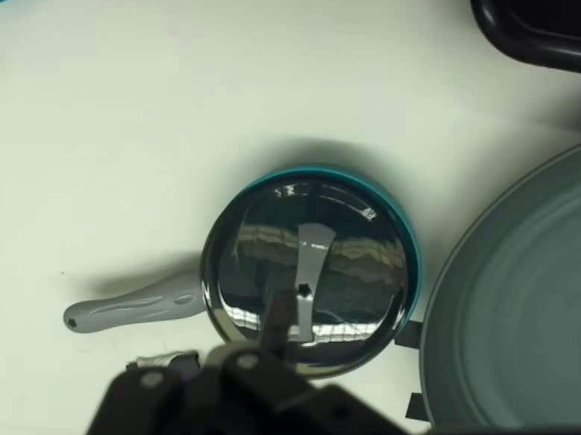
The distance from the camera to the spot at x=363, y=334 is 28.6 cm.
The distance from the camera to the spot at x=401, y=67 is 27.6 cm.
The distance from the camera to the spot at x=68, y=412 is 38.4 cm.
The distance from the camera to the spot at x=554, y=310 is 29.1 cm.
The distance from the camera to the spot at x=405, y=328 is 31.4 cm.
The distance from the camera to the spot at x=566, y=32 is 25.3 cm.
